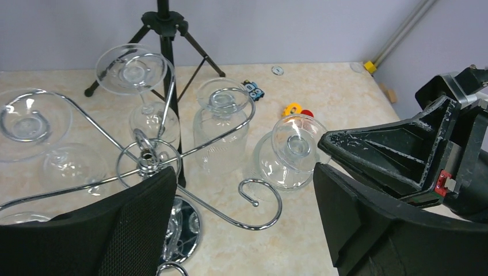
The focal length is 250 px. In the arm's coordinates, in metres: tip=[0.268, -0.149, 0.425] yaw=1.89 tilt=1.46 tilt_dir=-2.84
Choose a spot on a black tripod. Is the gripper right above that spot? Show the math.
Black tripod: pixel (165, 21)
Where the gripper would land: (201, 262)
Offset right in the image ~ -0.112 m
Offset up in the image ~ 0.319 m
Image right, in the arm's axes = (cos(yaw), sin(yaw)) = (cos(1.89), sin(1.89)) = (-0.314, 0.949)
Image up, in the arm's axes = (-sin(yaw), cos(yaw)) = (-0.949, -0.314)
Move = offset right * image right + offset up * image up = -0.112 * (-0.314, 0.949) + 0.319 * (-0.949, -0.314) = (-0.268, -0.206) m
Goal = tip + move = (0.268, -0.149) + (-0.268, -0.206) = (0.000, -0.355) m
Length of the move = sqrt((-0.268)**2 + (-0.206)**2) = 0.338 m
Lined up (within 0.02 m)? 0.338 >= 0.02, so no
